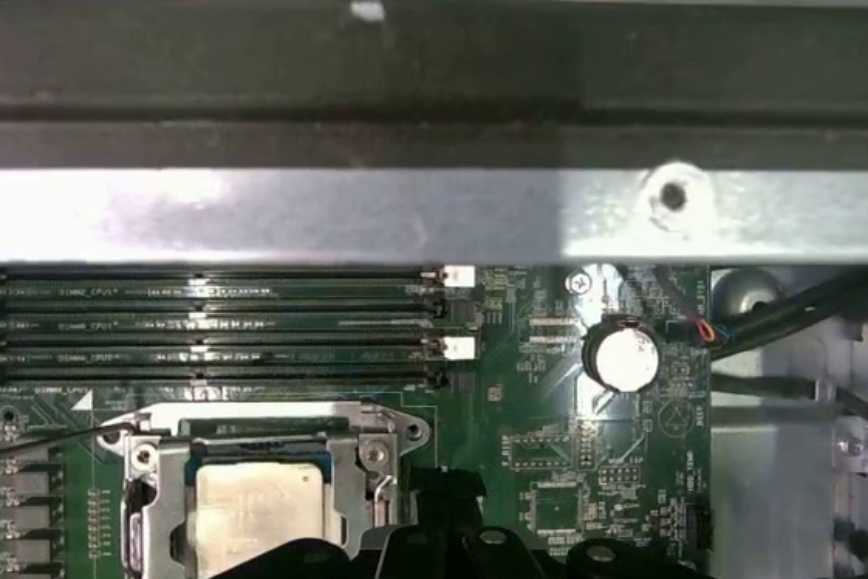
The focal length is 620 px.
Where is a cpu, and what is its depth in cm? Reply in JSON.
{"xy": [257, 513], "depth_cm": 18.5}
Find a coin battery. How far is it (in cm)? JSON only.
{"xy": [622, 352], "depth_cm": 19.1}
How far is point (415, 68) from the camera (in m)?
0.043
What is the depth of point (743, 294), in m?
0.214
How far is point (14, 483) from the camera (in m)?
0.185
